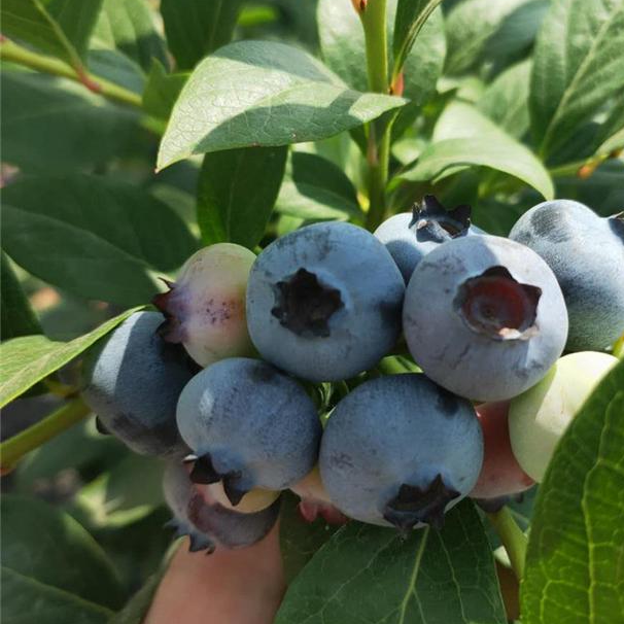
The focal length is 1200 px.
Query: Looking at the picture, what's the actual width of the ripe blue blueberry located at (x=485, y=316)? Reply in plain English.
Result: A grasp on the ripe blue blueberry located at (x=485, y=316) requires a jaw opening of about 1.7 cm.
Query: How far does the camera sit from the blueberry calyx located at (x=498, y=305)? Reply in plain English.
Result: In camera coordinates, the blueberry calyx located at (x=498, y=305) has a depth of 12.2 cm.
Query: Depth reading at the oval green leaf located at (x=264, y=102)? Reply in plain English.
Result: Measured from the camera, the oval green leaf located at (x=264, y=102) is 13.2 cm away.
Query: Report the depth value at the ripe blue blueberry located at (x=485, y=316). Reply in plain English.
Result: Measured from the camera, the ripe blue blueberry located at (x=485, y=316) is 12.2 cm away.
